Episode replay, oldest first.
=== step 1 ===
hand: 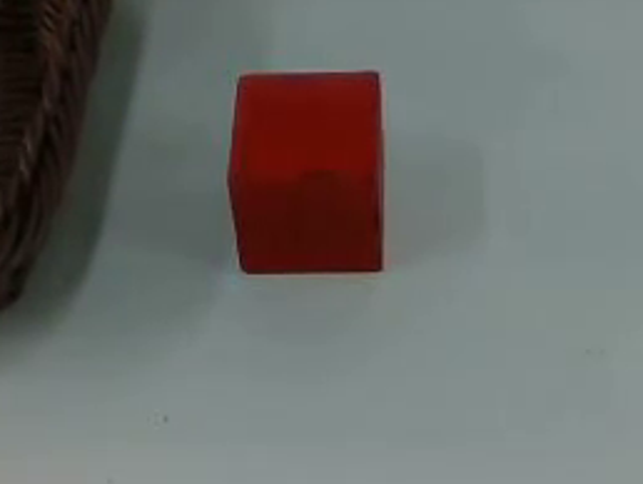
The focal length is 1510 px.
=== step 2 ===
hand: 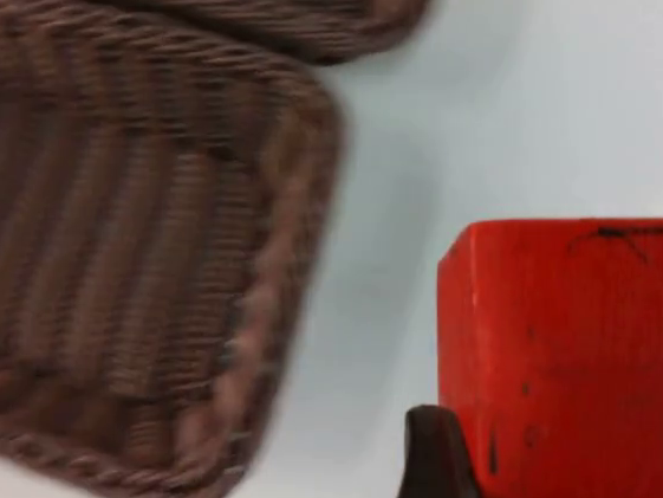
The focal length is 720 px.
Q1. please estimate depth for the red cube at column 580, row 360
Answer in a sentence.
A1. The image puts the red cube at column 580, row 360 at a depth of 90mm.

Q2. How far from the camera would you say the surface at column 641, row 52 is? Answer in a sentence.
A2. The estimated depth of the surface at column 641, row 52 from the camera is 396mm.

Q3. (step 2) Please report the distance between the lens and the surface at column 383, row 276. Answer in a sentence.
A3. The surface at column 383, row 276 is at a depth of 348mm.

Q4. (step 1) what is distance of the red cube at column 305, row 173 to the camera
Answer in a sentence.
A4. Relative to the camera, the red cube at column 305, row 173 sits at a depth of 485mm.

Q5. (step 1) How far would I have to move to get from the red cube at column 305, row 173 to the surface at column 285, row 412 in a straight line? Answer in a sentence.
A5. A straight line from the red cube at column 305, row 173 to the surface at column 285, row 412 would be 77mm long.

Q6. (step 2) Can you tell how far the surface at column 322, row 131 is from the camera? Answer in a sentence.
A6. The distance between the lens and the surface at column 322, row 131 is 298mm.

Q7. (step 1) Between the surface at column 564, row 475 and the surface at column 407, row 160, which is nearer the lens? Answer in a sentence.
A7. Measured from the camera, the closer of the surface at column 407, row 160 and the surface at column 564, row 475 is the surface at column 564, row 475.

